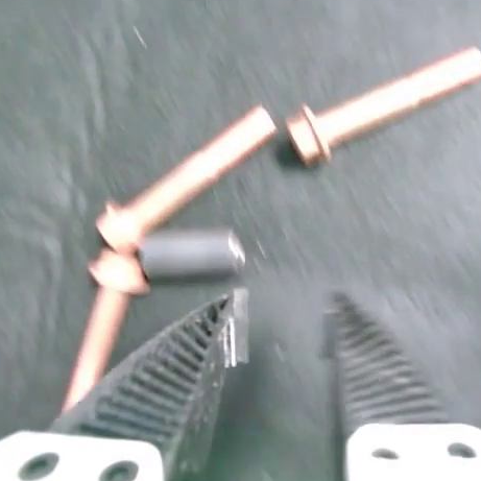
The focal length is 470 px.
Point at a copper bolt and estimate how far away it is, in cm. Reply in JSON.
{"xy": [314, 133], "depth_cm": 15.7}
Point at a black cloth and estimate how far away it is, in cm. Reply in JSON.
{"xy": [470, 221], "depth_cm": 16.0}
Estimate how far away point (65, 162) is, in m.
0.176
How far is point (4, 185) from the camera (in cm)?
17.8
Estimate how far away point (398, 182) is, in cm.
16.3
